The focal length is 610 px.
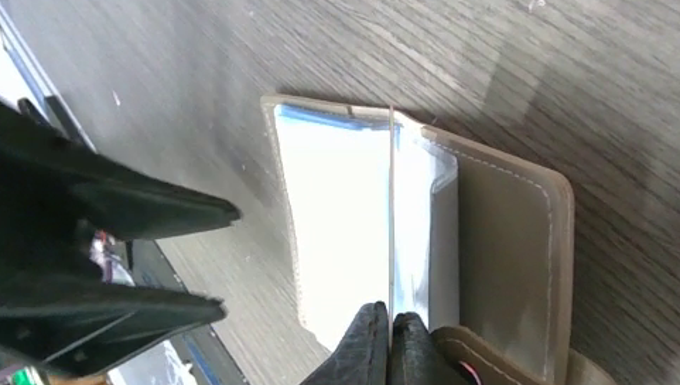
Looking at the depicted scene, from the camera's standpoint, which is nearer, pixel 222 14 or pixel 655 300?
pixel 655 300

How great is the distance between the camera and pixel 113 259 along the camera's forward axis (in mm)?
604

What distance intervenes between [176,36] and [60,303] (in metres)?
0.145

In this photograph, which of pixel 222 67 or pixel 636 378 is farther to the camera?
pixel 222 67

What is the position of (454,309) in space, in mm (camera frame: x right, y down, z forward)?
(32, 32, 165)

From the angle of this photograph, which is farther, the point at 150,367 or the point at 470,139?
the point at 150,367

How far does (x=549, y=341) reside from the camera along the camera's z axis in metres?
0.143

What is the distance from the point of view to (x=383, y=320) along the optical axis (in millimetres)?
130

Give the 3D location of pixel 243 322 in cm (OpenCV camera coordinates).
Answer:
(-5.7, 7.9, 37.3)

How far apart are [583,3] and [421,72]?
0.182 feet

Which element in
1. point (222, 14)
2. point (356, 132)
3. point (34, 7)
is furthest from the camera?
point (34, 7)

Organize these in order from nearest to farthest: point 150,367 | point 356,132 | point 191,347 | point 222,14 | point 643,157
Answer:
point 643,157 → point 356,132 → point 222,14 → point 191,347 → point 150,367

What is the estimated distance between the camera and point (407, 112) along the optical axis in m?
0.183

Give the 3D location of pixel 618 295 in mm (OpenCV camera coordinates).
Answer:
(65, 24, 135)

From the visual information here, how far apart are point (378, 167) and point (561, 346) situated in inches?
2.99

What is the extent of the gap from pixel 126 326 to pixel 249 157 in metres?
0.092

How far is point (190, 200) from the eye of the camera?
288 millimetres

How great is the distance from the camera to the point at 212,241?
14.72 inches

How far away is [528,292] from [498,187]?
0.028 m

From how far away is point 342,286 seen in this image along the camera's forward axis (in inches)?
8.84

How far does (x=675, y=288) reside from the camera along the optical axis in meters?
0.122

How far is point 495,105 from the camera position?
15.3 centimetres
